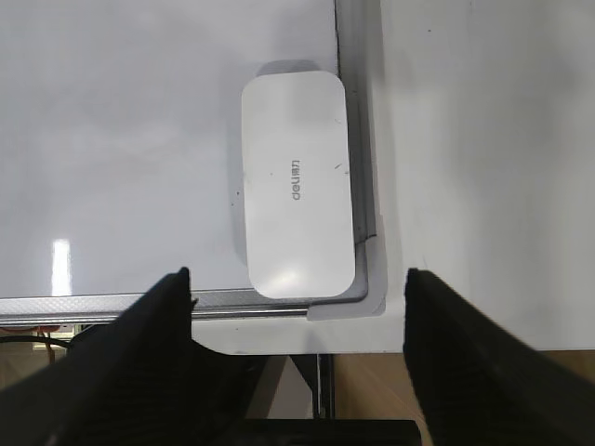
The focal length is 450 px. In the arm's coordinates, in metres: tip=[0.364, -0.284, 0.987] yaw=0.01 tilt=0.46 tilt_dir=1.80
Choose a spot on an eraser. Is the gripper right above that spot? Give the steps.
Eraser: pixel (297, 214)
Going straight down, the gripper lands at: (316, 254)
Gap right in the picture ≈ -0.011 m
Gap up in the picture ≈ 0.023 m
Picture right, in the arm's axes = (cos(yaw), sin(yaw)) = (cos(0.01), sin(0.01)) = (1.000, 0.010)
Picture up, in the arm's axes = (-sin(yaw), cos(yaw)) = (-0.010, 1.000)
Move = gap right × picture right + gap up × picture up = -0.011 × (1.000, 0.010) + 0.023 × (-0.010, 1.000) = (-0.011, 0.023) m
Goal = tip + move = (0.364, -0.284) + (-0.011, 0.023) = (0.353, -0.261) m
Length of the move = √((-0.011)² + 0.023²) = 0.025 m
Lined up (within 0.02 m)? 0.025 ≥ 0.02, so no
